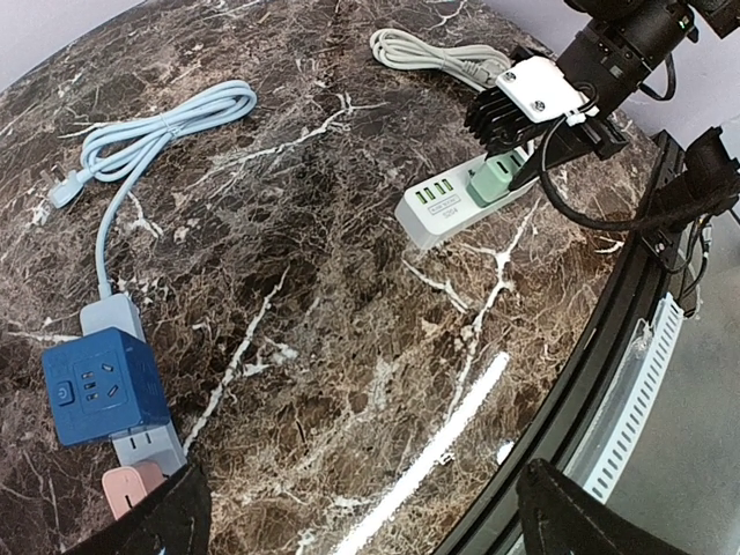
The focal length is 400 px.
80 mm: is pixel (66, 390) farther than that from the camera?
(A) Yes (B) No

(A)

Could you estimate how far pixel (599, 252) is from the camera?
(A) 1441 mm (B) 201 mm (C) 748 mm (D) 388 mm

(D)

Pixel (66, 390) and pixel (185, 382): distance?
(A) 395 mm (B) 105 mm (C) 54 mm (D) 203 mm

(B)

Check whether the distance from the camera to pixel (519, 184) is below 170 mm.
(A) No (B) Yes

(A)

How far is pixel (185, 382) from where the picture was taken?
(A) 1238 mm (B) 274 mm (C) 2629 mm (D) 583 mm

(B)

Please determine how far apart pixel (519, 184) and pixel (268, 339) are.
(A) 237 mm (B) 81 mm (C) 139 mm

(A)

the camera and pixel (268, 339) more than 200 mm apart?
(A) Yes (B) No

(A)

